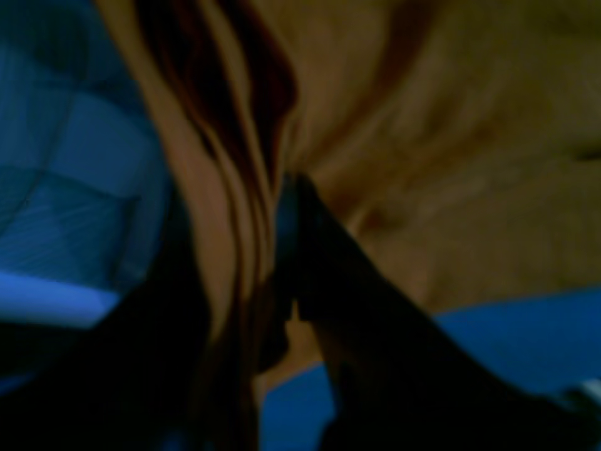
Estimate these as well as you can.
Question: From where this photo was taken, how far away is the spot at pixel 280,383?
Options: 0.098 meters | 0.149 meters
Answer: 0.149 meters

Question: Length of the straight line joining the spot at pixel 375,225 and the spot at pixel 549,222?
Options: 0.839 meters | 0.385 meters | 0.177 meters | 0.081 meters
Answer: 0.081 meters

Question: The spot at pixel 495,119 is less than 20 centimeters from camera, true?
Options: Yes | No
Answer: Yes

